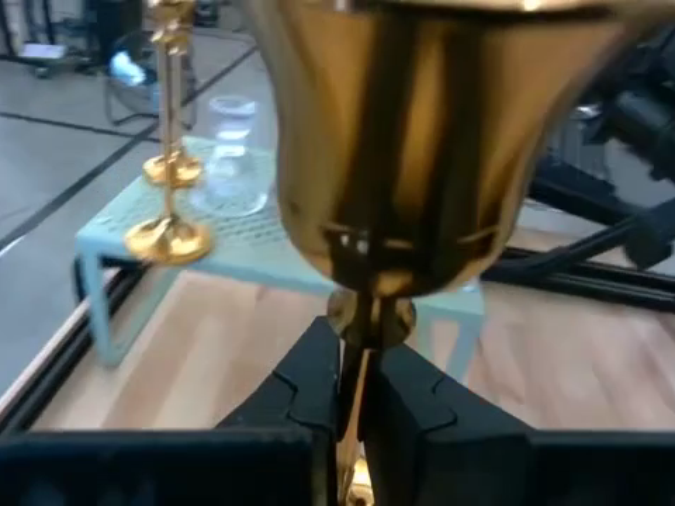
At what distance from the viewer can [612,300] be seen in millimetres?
657

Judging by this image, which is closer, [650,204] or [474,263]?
[474,263]

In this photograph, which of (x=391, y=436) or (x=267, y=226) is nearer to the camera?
(x=391, y=436)

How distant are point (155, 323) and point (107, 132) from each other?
2.843 meters

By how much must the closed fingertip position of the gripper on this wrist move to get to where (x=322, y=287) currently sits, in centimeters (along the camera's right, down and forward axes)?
(-1.4, 0.6, 23.4)

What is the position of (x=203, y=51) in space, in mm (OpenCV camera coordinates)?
(-1384, -2073, 4587)

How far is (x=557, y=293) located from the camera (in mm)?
655

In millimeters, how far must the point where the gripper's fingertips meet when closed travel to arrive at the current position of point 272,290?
456

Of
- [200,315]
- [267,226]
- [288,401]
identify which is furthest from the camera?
[200,315]

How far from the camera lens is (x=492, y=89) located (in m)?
0.055

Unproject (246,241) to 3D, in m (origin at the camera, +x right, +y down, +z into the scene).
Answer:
(-0.075, -0.010, 0.372)

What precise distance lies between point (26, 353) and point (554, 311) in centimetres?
154.0

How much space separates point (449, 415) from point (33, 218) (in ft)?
7.863

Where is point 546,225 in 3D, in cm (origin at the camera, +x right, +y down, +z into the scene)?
(36.0, -4.7, 81.6)

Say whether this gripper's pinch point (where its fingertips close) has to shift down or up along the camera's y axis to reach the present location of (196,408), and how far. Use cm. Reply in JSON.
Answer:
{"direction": "down", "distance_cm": 12.1}

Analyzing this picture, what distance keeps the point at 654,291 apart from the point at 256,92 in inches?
145.02

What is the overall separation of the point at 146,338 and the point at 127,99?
3052 millimetres

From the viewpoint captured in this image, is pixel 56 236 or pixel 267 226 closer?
pixel 267 226

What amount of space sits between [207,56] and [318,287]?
4747 millimetres

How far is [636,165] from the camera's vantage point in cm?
88.7

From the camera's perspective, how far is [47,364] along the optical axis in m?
0.394

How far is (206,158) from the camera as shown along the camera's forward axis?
485 millimetres

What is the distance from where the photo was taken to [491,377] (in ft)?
1.641

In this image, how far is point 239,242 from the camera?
369 mm

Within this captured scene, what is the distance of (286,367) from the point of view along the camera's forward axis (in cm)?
7.7

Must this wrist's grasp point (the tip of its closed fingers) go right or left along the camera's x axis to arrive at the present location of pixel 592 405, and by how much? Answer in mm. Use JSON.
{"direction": "right", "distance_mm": 263}

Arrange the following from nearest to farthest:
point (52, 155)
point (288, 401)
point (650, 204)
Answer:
point (288, 401) < point (650, 204) < point (52, 155)
